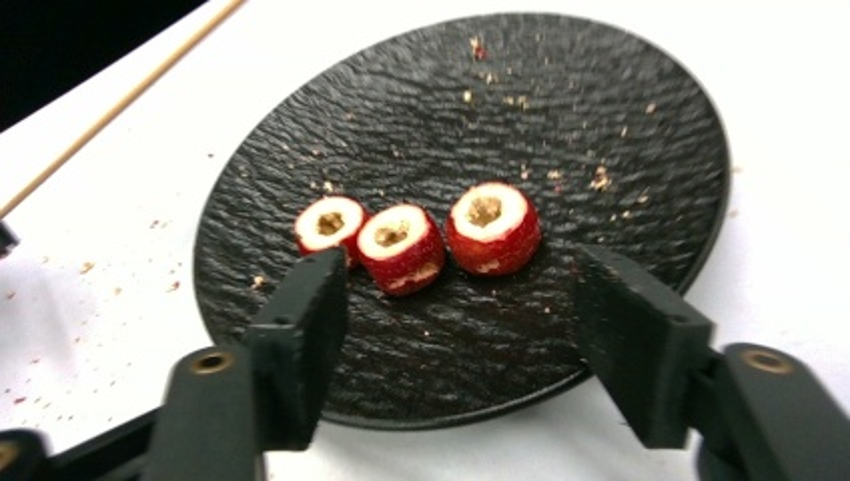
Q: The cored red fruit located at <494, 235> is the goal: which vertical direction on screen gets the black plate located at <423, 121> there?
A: down
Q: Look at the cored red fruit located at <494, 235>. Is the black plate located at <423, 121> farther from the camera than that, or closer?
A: farther
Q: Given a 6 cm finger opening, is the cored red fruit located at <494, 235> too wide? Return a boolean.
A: false
